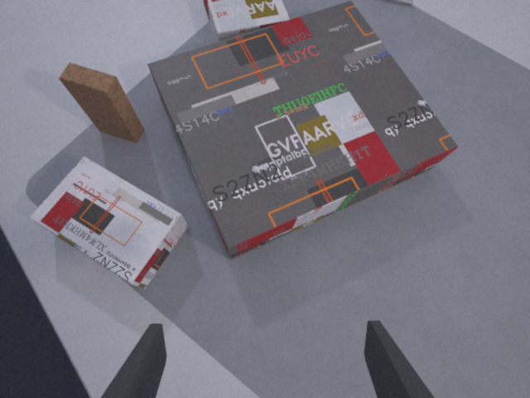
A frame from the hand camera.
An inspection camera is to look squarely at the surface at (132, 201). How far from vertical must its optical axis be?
0 deg
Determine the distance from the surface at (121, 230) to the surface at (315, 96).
19.1 centimeters
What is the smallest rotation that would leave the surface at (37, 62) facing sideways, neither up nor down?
90 deg
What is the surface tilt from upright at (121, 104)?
0 deg
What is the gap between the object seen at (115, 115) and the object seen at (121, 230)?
3.8 centimeters
